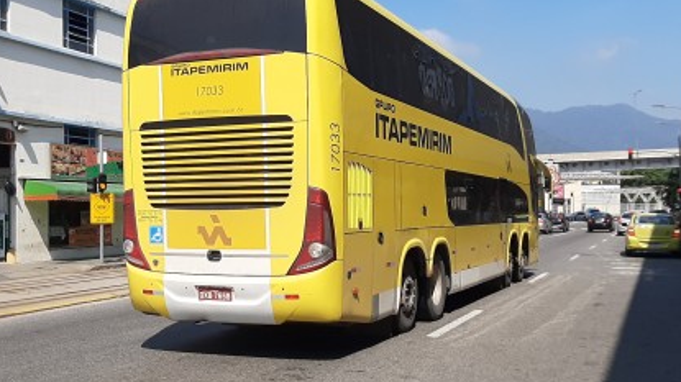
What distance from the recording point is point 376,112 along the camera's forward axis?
9.03 m

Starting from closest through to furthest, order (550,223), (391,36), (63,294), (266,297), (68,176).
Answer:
(266,297) < (391,36) < (63,294) < (68,176) < (550,223)

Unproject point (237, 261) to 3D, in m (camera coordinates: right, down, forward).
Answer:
(-1.09, 0.74, 8.06)

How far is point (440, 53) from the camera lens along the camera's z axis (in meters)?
11.8

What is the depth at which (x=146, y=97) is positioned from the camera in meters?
8.45

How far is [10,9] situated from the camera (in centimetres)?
2405

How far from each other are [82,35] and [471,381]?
78.7 ft

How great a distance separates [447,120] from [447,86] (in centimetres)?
56

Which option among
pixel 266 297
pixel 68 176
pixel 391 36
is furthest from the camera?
pixel 68 176

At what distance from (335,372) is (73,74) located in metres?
22.0

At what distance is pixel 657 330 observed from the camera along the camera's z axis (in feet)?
36.1

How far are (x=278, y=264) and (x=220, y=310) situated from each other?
820mm

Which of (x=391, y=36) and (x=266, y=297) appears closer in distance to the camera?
(x=266, y=297)

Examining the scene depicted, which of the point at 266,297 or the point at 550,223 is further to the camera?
the point at 550,223

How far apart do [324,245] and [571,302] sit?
25.3ft

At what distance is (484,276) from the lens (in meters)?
14.1

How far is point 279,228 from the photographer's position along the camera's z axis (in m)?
7.93

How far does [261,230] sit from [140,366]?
74.8 inches

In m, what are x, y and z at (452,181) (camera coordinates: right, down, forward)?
(1.70, -0.15, 12.07)

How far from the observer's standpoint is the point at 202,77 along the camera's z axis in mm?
8171

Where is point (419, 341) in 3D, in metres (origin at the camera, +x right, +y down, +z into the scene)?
(0.95, 1.84, 9.54)

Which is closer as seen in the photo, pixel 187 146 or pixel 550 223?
pixel 187 146

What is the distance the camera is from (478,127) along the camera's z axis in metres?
14.0
